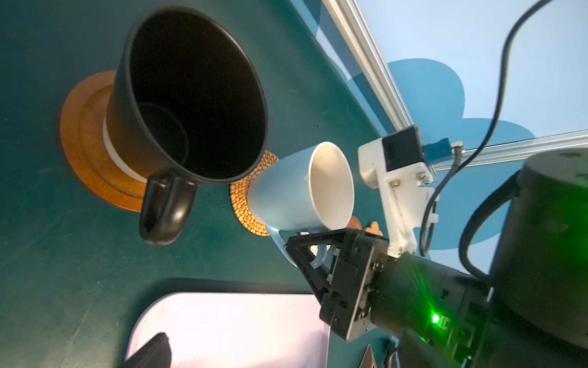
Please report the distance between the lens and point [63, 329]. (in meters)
0.14 meters

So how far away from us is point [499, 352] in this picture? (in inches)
4 inches

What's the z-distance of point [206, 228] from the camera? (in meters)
0.23 meters

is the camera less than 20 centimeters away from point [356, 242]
Yes

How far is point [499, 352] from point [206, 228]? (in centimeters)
23 centimeters

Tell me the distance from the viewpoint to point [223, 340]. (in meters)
0.23 meters

